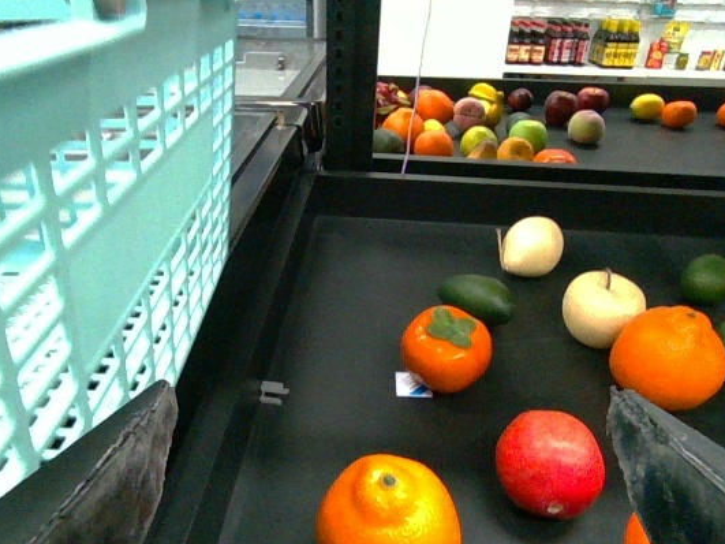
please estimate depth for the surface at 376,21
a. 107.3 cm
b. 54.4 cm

a.

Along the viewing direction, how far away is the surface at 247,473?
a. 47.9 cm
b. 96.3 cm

a.

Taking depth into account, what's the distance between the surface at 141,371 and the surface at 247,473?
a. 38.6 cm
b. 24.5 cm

b.

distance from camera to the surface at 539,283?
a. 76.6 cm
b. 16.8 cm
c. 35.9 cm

a.

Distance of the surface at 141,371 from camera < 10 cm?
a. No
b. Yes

a.

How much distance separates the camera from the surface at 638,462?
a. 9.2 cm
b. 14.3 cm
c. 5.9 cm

a.

